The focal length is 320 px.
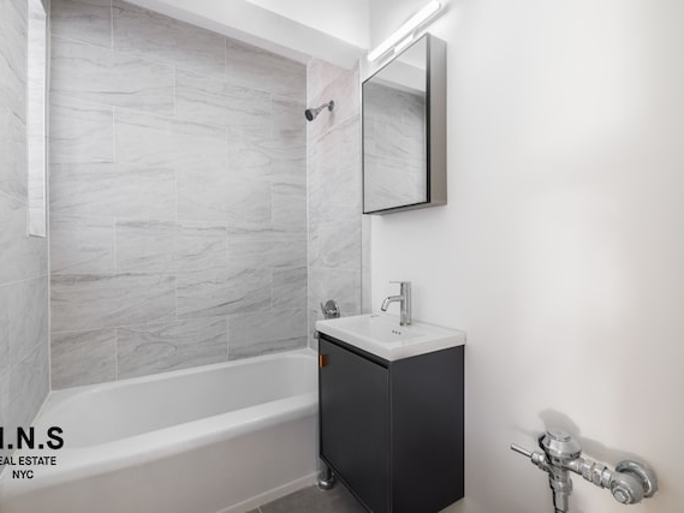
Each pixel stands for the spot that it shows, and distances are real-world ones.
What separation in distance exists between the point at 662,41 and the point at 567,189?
366mm

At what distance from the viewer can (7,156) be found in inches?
42.9

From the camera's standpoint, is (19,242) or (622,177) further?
(19,242)

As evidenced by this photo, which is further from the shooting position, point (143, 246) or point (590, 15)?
point (143, 246)

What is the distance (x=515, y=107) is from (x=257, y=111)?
5.38ft

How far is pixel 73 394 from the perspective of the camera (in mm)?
1612

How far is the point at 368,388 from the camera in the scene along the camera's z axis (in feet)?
3.79

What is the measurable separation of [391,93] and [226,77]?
117 cm

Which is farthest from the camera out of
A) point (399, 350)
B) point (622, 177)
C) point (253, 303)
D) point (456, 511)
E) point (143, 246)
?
point (253, 303)

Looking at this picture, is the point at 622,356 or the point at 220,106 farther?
the point at 220,106

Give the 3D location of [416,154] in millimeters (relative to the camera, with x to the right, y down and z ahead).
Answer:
(307, -424, 1349)

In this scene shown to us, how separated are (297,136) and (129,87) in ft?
3.38

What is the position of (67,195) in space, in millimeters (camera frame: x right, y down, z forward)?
(-1428, -319, 1630)

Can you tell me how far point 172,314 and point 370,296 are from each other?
1.20m

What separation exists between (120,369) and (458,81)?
2.23 meters

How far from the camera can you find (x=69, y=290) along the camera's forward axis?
165cm

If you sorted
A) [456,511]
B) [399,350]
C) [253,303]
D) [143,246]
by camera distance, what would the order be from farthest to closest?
[253,303] → [143,246] → [456,511] → [399,350]

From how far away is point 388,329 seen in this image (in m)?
1.43

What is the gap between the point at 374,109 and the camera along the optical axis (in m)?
1.60

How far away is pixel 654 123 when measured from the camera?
2.59 ft

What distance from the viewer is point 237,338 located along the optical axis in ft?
6.99

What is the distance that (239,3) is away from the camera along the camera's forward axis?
134 centimetres

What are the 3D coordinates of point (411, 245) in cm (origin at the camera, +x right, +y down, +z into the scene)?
(32, -5, 149)
